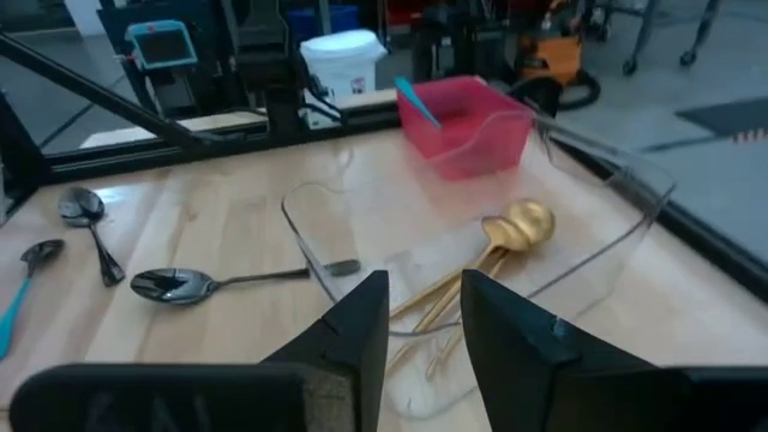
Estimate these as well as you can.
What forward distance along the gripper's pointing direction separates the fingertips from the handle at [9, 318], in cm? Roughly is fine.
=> About 19 centimeters, forward only.
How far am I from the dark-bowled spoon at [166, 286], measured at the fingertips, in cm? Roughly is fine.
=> Looks like 31 centimeters.
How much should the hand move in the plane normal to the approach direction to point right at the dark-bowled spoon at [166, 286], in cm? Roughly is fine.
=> Go 20 centimeters left and 12 centimeters down.
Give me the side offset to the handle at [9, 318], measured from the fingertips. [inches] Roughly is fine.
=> Looks like 13 inches left.
